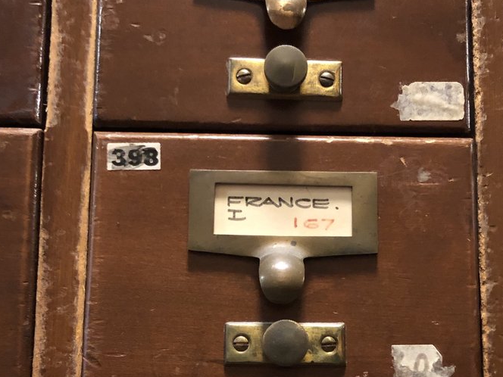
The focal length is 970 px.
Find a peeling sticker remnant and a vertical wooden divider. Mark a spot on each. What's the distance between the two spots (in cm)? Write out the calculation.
Peeling sticker remnant: pixel (431, 101), depth: about 40.2 cm
Vertical wooden divider: pixel (58, 292), depth: about 39.0 cm
Difference across the image: about 17.1 cm
Depth difference = 40.2 - 39.0 = 1.2 cm
Distance = sqrt(difference across the image^2 + depth difference^2) = sqrt(17.1^2 + 1.2^2) = 17.1 cm
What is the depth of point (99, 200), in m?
0.393
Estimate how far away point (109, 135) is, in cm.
39.8
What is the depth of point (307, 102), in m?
0.400
